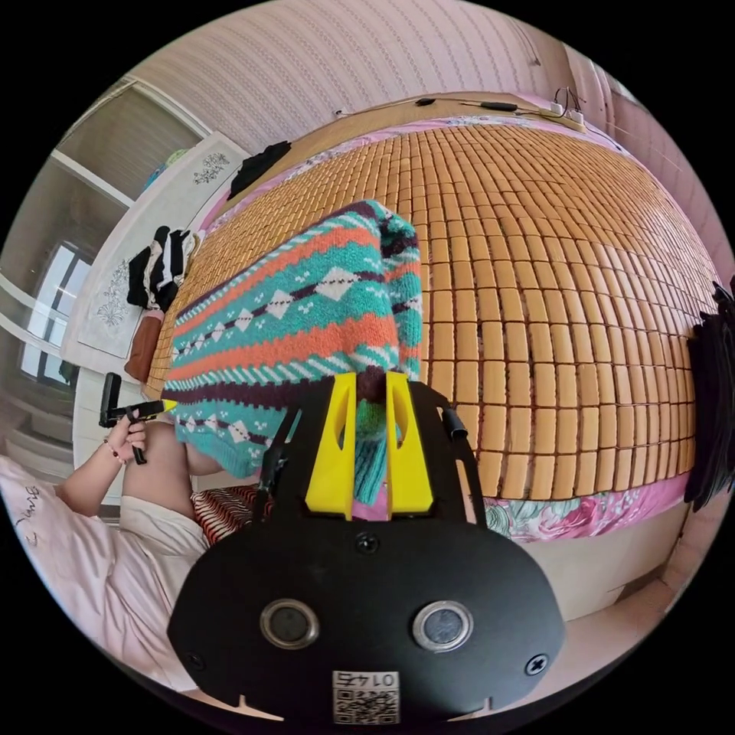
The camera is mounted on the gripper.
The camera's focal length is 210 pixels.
Who's closer to the camera, the point at <452, 214> or the point at <471, 377>?

Closer: the point at <471, 377>

Estimate depth: the point at <546, 283>.

The point at <546, 283> sits about 19.1 centimeters away.

How far is the point at <527, 223> from me, looking through this camera?

The depth is 21.3 centimeters.

